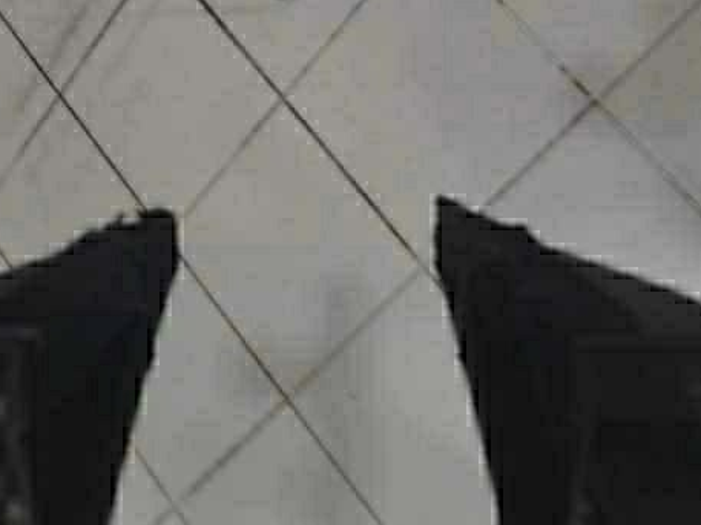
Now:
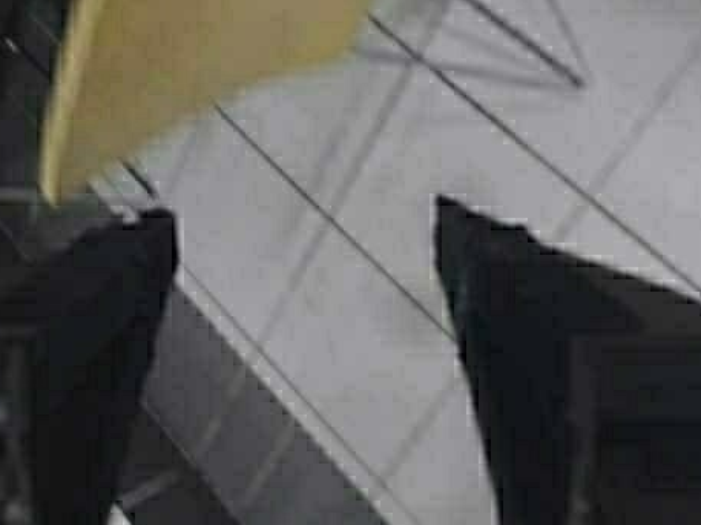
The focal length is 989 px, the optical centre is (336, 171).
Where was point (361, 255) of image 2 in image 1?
[82, 132]
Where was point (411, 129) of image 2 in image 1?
[142, 16]
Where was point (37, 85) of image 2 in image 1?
out of view
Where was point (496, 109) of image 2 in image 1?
[213, 0]
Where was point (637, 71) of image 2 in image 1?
out of view
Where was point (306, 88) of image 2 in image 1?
out of view
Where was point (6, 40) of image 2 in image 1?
out of view
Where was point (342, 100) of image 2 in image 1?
out of view
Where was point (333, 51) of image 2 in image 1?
out of view
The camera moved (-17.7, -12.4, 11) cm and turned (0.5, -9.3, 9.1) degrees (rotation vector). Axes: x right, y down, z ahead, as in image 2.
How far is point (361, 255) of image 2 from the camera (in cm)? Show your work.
Match in image 1: (82, 132)
Lens distortion: small
Without the rotation = (82, 132) rotated by (-0.5, 9.3, -9.1) degrees = (245, 169)
Parallax in x = 245 - 361 = -116 px
Pixels from centre = 245 - 336 = -91 px
Depth = (focal length * move right - pixels from centre * move ahead) / parallax = (989 * (-17.7) - (-91) * 11) / (-116) = (-17505.3 - (-1001)) / (-116) = -16504.3 / (-116) = 142.3 cm
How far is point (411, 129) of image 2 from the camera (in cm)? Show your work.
Match in image 1: (142, 16)
Lens distortion: small
Without the rotation = (142, 16) rotated by (-0.5, 9.3, -9.1) degrees = (284, 47)
Parallax in x = 284 - 411 = -127 px
Pixels from centre = 284 - 336 = -52 px
Depth = (focal length * move right - pixels from centre * move ahead) / parallax = (989 * (-17.7) - (-52) * 11) / (-127) = (-17505.3 - (-572)) / (-127) = -16933.3 / (-127) = 133.3 cm
